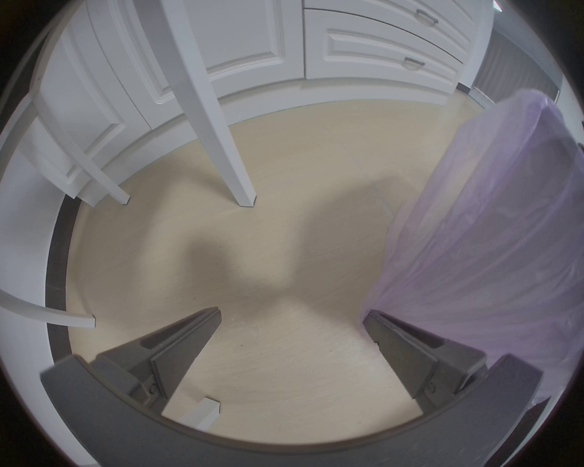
Measure the straight-line distance from the spot at <245, 171> to the spot at <363, 159>. (in cm) Roughly is fine.
24
Guess how far the spot at <268, 318> is from the lens. (in cm) Roughly is fine.
19
What's the depth of the spot at <363, 159> in this frame in cm? Roughly is fine.
29
i need the depth for the spot at <271, 236>
(in cm) Roughly is fine.
23
Estimate the camera's range to the spot at <245, 171>. (in cm) Roughly is fine.
21
